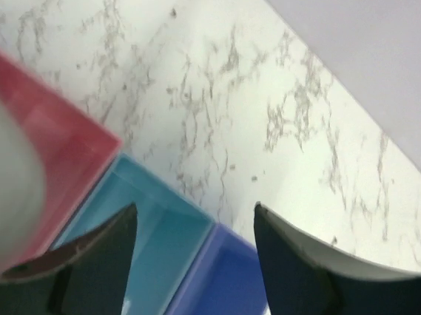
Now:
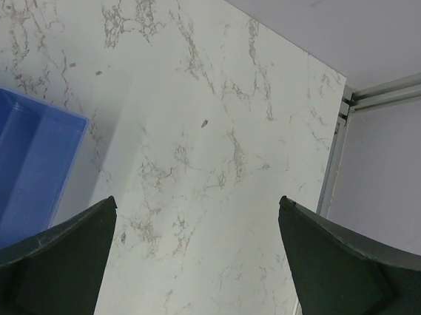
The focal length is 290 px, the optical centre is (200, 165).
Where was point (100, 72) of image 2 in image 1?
[256, 178]
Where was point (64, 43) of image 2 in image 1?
[228, 142]
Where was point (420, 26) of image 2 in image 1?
out of view
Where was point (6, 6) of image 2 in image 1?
[184, 94]
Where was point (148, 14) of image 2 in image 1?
[305, 118]
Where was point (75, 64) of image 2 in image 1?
[234, 166]
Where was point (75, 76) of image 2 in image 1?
[232, 180]
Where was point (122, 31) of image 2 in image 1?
[281, 133]
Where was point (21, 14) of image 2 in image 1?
[195, 104]
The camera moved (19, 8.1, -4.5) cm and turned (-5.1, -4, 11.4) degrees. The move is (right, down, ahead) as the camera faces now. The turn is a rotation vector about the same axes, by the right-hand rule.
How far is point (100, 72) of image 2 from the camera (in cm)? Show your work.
In image 1: (256, 178)
Lens distortion: small
With the camera's turn undone = (256, 178) rotated by (5.1, 4, -11.4) degrees = (276, 139)
Disparity in x = 276 - 100 = 176 px
Pixels from centre = 276 - 200 = 76 px
Depth = (focal length * move right - pixels from centre * move ahead) / disparity = (290 * 19 - 76 * (-4.5)) / 176 = (5510 - (-342)) / 176 = 5852 / 176 = 33.2 cm
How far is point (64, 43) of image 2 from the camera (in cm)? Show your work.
In image 1: (228, 142)
Lens distortion: small
With the camera's turn undone = (228, 142) rotated by (5.1, 4, -11.4) degrees = (241, 108)
Disparity in x = 241 - 64 = 177 px
Pixels from centre = 241 - 200 = 41 px
Depth = (focal length * move right - pixels from centre * move ahead) / disparity = (290 * 19 - 41 * (-4.5)) / 177 = (5510 - (-184.5)) / 177 = 5694.5 / 177 = 32.2 cm
